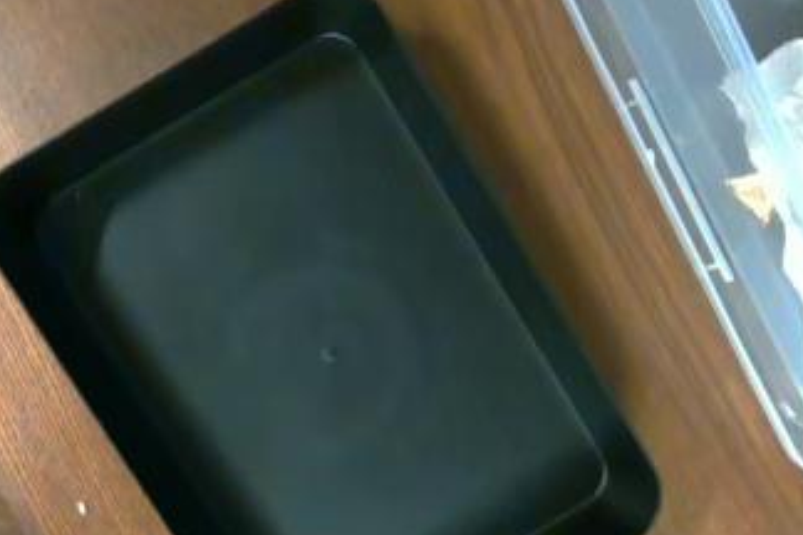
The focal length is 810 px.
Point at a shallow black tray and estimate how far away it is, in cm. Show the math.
Location: (258, 256)
Edges: (133, 470), (512, 238)
Apparent span = √((512 − 133)² + (470 − 238)²) = 444 px
Actual span ≈ 19.6 cm
Distance = focal length × actual span ÷ apparent span = 810 × 19.6 ÷ 444 = 35.8 cm
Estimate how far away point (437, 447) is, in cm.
37.6
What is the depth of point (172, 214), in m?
0.36
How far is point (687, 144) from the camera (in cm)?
36.6
